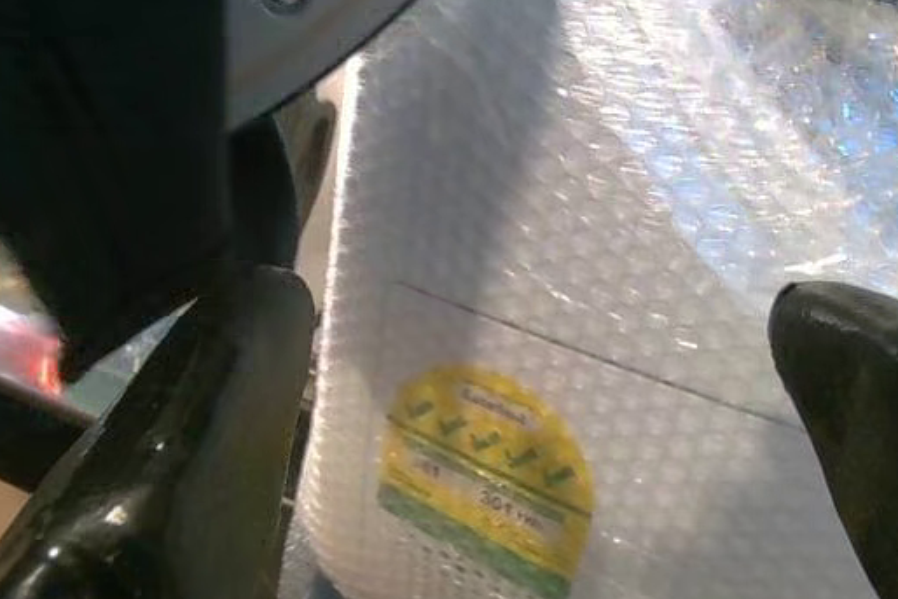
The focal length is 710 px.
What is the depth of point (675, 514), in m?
0.217
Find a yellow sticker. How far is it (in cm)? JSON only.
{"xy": [486, 472], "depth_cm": 24.8}
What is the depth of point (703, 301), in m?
0.192
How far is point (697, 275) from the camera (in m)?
0.190
